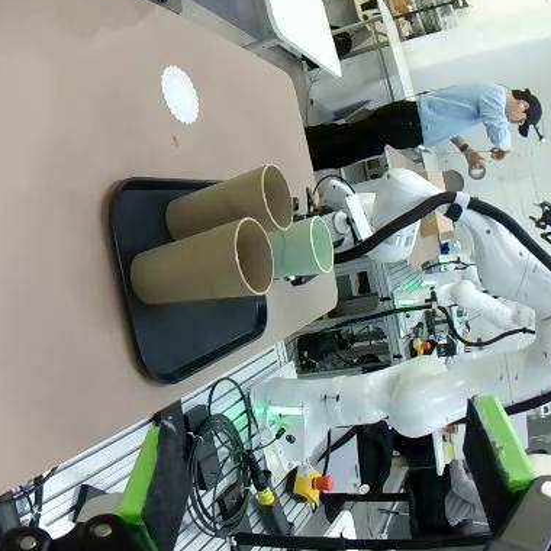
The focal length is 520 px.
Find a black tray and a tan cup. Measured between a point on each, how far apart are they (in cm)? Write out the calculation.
Black tray: at (180, 340), depth ≈ 68.0 cm
Tan cup: at (222, 261), depth ≈ 54.9 cm
Difference in the image plane ≈ 12.7 cm
Depth difference = 68.0 − 54.9 = 13.1 cm
Total distance = √(difference in the image plane² + depth difference²) = √(12.7² + 13.1²) = 18.2 cm
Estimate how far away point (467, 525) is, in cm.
290.3
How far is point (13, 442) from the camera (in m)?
0.421
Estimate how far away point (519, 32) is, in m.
3.498
